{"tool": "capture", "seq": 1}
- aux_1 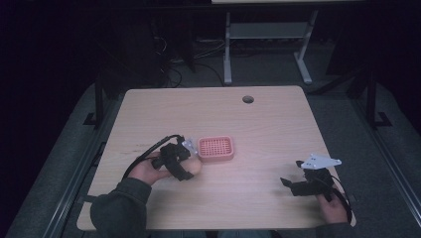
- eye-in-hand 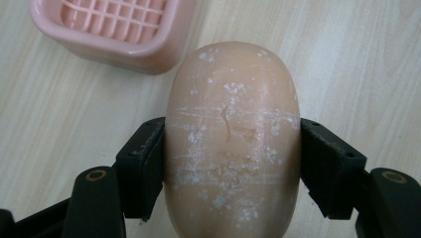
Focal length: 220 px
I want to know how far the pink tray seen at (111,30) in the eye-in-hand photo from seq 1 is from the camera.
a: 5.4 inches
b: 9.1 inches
a
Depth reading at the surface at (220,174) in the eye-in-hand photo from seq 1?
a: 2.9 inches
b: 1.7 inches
a
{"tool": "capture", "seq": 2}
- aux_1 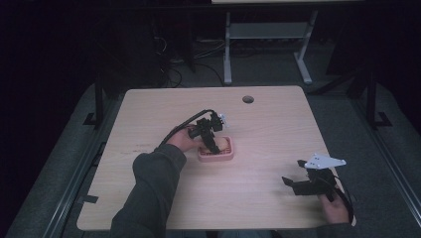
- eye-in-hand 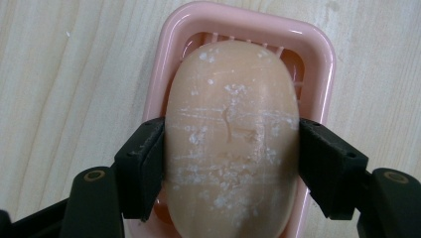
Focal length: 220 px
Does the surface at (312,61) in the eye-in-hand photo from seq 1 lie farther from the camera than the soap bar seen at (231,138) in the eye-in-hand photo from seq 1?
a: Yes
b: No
a
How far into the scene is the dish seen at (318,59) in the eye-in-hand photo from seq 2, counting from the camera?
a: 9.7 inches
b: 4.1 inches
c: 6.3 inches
b
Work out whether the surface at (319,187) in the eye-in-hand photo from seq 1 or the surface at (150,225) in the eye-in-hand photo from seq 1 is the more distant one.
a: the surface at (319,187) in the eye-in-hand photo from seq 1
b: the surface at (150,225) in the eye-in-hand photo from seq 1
b
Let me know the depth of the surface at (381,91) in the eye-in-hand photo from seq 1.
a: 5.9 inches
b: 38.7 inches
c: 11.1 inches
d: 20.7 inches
a
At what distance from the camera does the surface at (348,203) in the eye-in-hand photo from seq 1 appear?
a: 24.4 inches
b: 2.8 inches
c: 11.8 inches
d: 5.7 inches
b
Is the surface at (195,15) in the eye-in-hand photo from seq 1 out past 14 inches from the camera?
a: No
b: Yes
a
